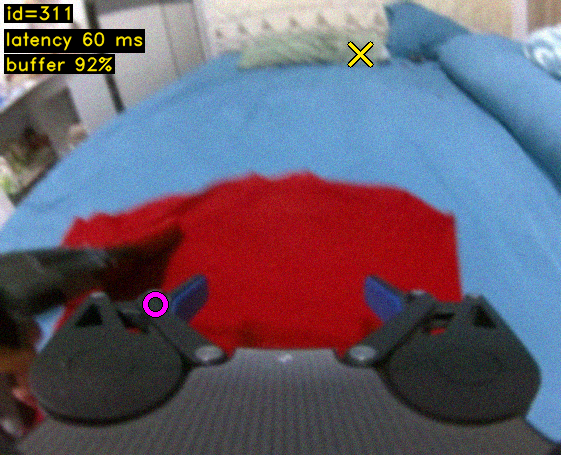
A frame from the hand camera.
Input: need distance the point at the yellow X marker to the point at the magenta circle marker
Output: 1.085 m
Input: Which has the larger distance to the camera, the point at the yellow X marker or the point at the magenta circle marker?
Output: the point at the yellow X marker
